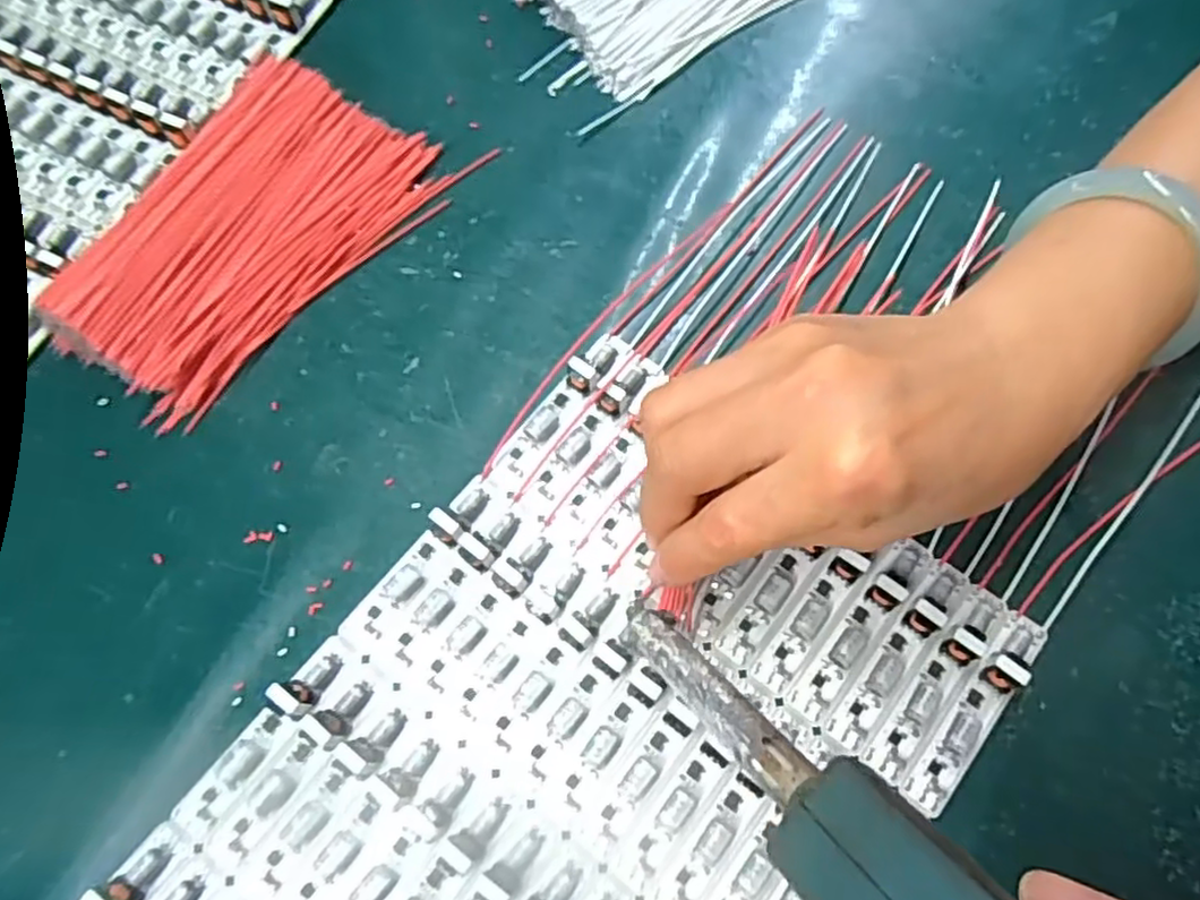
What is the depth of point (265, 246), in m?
0.296
